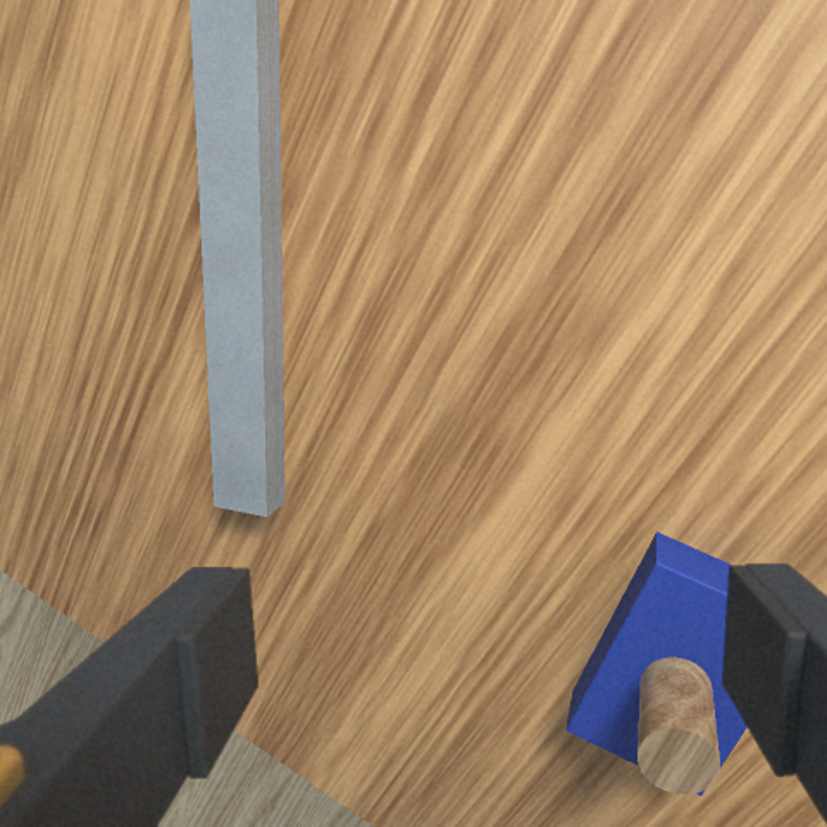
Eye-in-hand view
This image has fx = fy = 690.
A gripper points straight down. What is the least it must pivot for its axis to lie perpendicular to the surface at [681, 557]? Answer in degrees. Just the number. 90
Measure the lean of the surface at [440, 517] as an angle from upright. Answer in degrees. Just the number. 90
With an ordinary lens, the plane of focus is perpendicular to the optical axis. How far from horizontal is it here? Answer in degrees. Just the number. 26
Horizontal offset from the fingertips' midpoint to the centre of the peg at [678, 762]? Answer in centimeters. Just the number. 9.4
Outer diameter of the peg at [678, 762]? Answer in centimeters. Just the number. 2.2
